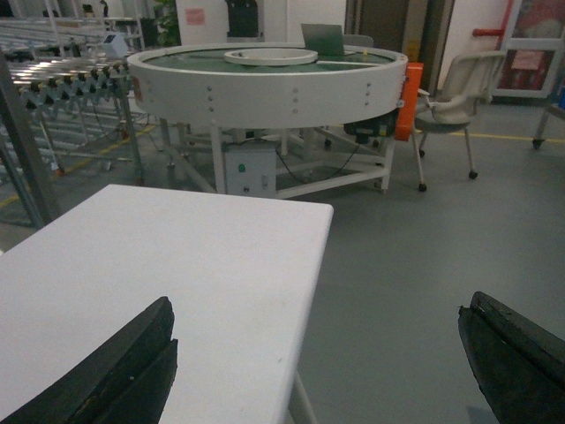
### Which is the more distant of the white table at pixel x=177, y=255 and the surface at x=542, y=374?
Probably the white table at pixel x=177, y=255.

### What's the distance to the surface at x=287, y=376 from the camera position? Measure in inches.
Roughly 14.5 inches from the viewpoint.

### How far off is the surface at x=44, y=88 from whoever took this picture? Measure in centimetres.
Roughly 171.3 centimetres.

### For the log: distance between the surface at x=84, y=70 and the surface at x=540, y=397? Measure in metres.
That's roughly 2.469 metres.

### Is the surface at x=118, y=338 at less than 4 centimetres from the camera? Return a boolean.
false

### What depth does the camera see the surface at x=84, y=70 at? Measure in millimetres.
It's roughly 2018 millimetres from the lens.

